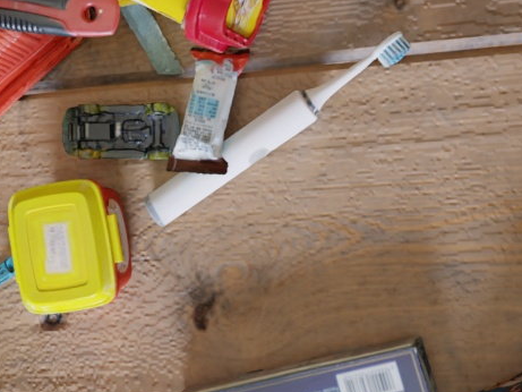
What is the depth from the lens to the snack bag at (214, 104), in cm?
74.9
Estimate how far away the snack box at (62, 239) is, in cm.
76.2
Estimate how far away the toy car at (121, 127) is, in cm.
77.6
